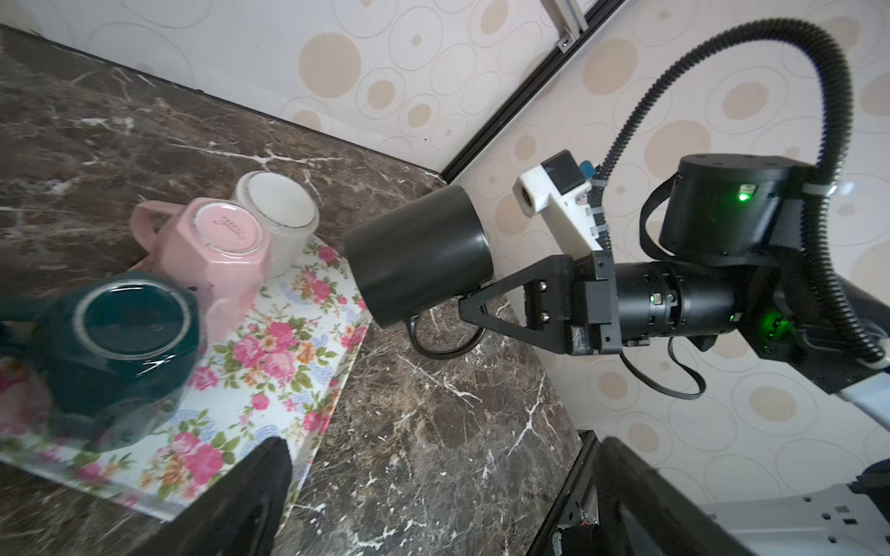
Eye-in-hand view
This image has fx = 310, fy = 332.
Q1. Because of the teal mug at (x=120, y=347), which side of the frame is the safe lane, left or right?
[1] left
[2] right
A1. 2

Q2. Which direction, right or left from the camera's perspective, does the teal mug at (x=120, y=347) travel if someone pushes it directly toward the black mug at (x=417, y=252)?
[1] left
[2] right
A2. 2

